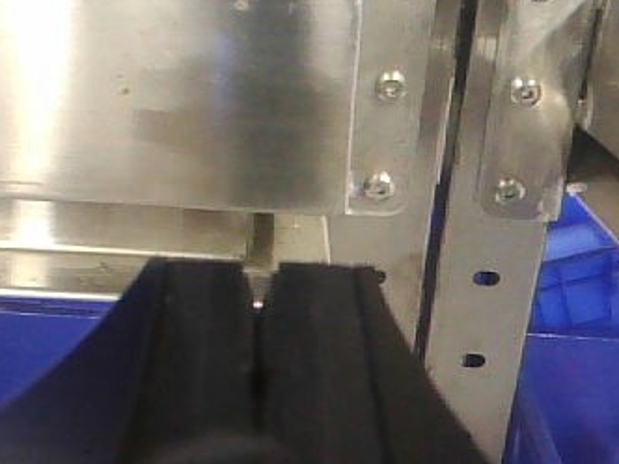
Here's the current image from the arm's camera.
<question>Out of the spot at (271, 256) and the spot at (396, 269), which one is the farther away? Tell me briefly.</question>
<answer>The spot at (396, 269) is the more distant one.</answer>
<question>Is the spot at (612, 332) nearer the camera than the spot at (435, 45) is?</question>
<answer>nope</answer>
<question>In terms of depth, which comes first from the camera: the spot at (590, 340) or the spot at (603, 88)? Tell me briefly.</question>
<answer>The spot at (603, 88) is closest.</answer>
